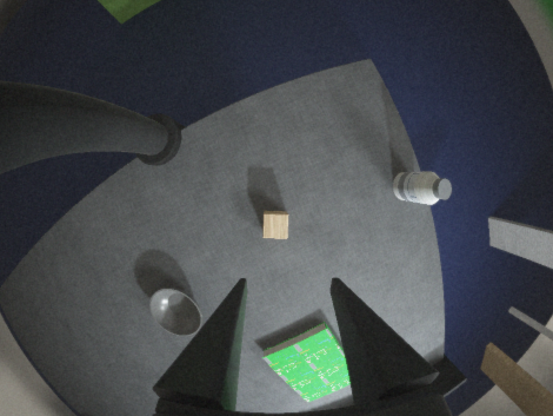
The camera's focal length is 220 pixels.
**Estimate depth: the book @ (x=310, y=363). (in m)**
0.379 metres

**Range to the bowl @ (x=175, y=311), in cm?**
37.6 centimetres

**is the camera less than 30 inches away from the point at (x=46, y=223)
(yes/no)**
No

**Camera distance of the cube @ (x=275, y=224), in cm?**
32.8 centimetres

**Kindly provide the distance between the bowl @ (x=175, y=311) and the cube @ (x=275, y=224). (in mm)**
272 millimetres

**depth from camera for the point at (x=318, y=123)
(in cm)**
34.9 centimetres

